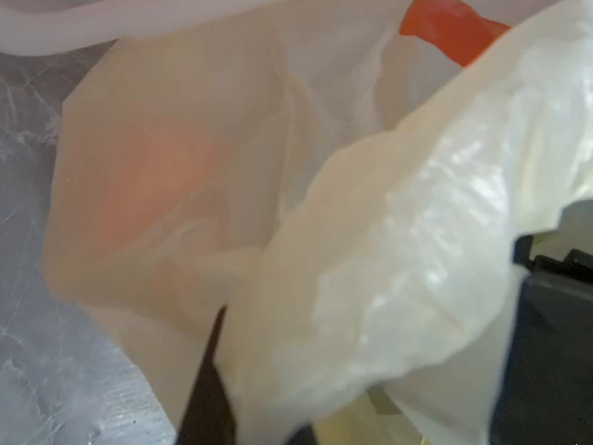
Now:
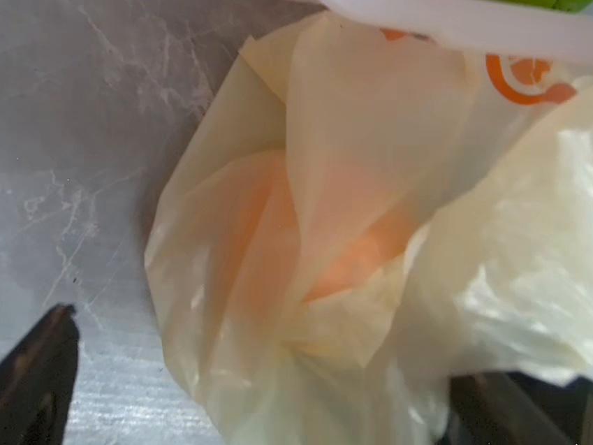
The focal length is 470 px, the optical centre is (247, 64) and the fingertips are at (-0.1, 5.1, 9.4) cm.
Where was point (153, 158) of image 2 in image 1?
[26, 195]
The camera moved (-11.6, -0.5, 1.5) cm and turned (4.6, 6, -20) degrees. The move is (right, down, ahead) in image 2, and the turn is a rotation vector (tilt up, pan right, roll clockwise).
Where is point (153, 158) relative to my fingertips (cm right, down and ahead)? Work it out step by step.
In image 1: (26, 195)
Lens distortion: small
Corrected for the turn = (26, 195) rotated by (-4.6, -6, 20) degrees = (-84, 145)
Shift in x = -84 - 153 = -237 px
Pixels from centre = -84 - 247 = -331 px
Depth = (focal length × move right - pixels from centre × move ahead) / shift = (470 × (-11.6) - (-331) × 1.5) / (-237) = (-5452 - (-496.5)) / (-237) = -4955.5 / (-237) = 20.9 cm
Right of the camera ≈ -4.2 cm
Down from the camera ≈ 3.9 cm
From the fingertips = (right, down, depth) - fingertips = (-4.2, 3.9, 20.9) - (-0.1, 5.1, 9.4) = (-4.1, -1.2, 11.5) cm
Would closing now pinch that exact spot? no
